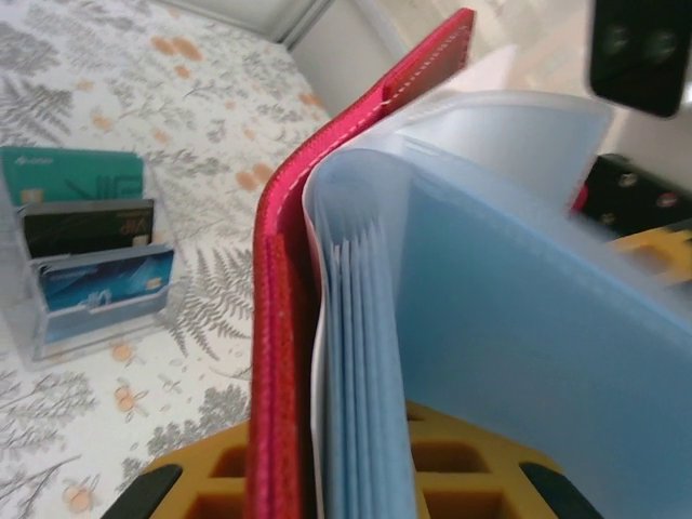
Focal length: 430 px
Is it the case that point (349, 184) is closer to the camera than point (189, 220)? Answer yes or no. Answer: yes
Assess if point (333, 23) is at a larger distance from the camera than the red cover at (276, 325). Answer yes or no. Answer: yes
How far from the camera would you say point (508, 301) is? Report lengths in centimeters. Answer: Point (508, 301) sits 7.5cm from the camera.
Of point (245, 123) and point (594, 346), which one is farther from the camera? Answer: Of point (594, 346) and point (245, 123), the more remote from the camera is point (245, 123).
